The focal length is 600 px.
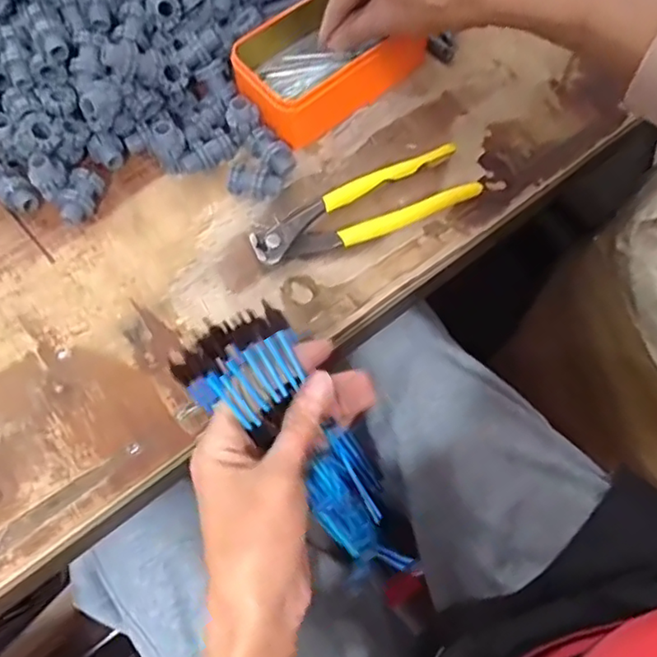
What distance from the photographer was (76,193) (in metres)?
0.413

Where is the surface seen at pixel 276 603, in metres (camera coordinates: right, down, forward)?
(-0.024, 0.125, 0.272)

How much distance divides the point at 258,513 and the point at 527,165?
31.6 cm

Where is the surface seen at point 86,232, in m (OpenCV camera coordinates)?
(-0.173, -0.069, 0.428)

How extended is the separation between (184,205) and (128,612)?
29.1 cm

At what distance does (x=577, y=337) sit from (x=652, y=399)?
0.091 meters

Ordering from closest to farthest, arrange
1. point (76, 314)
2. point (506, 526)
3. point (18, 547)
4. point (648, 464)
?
point (18, 547)
point (76, 314)
point (506, 526)
point (648, 464)

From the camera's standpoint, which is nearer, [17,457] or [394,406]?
[17,457]

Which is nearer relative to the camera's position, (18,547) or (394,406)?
(18,547)

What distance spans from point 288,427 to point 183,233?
0.190 metres

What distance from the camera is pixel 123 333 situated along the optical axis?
40.0cm

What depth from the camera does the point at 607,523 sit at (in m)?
0.462

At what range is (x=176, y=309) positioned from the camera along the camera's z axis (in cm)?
40.7

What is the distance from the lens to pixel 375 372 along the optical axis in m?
0.456

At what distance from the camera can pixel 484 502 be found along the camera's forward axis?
45.6cm

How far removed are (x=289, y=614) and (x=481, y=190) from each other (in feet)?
0.998

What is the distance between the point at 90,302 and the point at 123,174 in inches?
4.03

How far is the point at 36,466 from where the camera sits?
14.52 inches

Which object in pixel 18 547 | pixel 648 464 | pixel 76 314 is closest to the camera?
pixel 18 547

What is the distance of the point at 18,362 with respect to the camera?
393mm

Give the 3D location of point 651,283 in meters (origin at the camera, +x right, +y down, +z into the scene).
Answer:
(0.251, -0.035, 0.464)

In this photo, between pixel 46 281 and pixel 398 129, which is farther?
pixel 398 129

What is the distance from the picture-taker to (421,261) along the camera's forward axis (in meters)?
0.417
